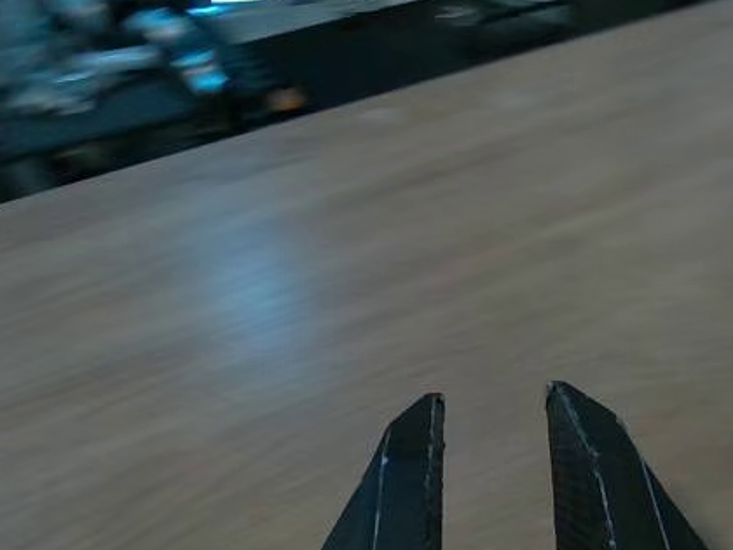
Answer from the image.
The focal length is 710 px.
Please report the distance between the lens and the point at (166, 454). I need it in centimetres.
27.6 centimetres
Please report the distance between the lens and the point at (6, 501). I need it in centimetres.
26.8 centimetres
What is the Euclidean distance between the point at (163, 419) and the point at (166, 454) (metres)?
0.021 metres
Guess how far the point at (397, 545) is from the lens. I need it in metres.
0.071 metres
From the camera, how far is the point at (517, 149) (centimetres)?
46.9 centimetres
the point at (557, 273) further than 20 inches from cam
No
